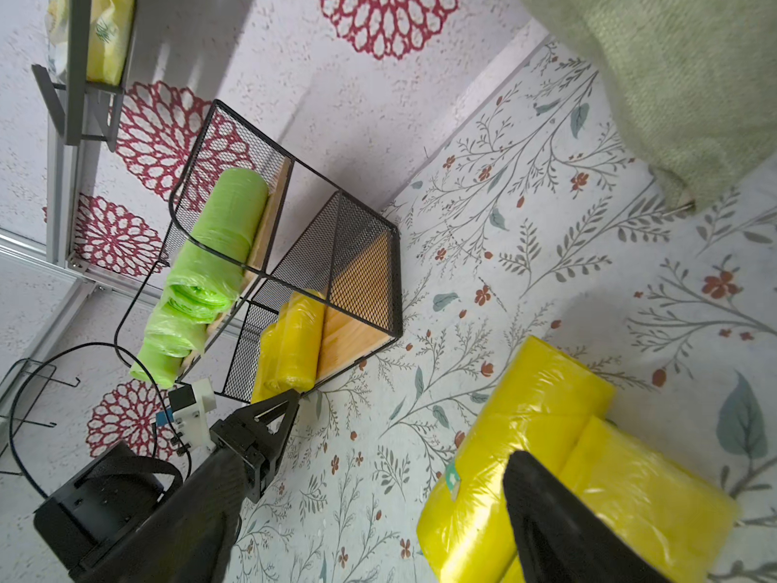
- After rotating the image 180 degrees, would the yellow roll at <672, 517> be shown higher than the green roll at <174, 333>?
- Yes
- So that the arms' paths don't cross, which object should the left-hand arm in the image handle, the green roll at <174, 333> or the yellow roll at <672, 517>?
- The green roll
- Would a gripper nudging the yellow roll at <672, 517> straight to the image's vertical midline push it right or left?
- Left
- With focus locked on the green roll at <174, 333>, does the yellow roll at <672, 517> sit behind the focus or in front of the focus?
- In front of the focus
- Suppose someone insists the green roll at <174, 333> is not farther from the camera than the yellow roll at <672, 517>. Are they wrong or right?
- Wrong
